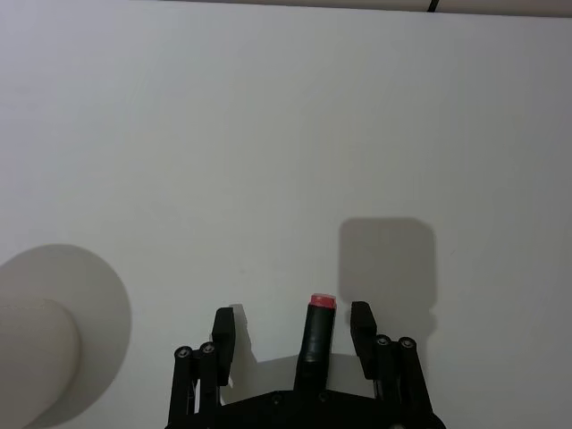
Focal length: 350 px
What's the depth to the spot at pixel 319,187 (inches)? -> 7.9 in
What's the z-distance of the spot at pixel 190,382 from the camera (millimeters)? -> 130 mm
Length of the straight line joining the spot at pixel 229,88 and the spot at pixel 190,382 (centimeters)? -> 16.8 cm
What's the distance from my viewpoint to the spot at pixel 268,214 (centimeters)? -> 20.0 cm
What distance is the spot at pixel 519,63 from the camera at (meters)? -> 0.212 m
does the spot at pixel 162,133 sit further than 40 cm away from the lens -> Nope
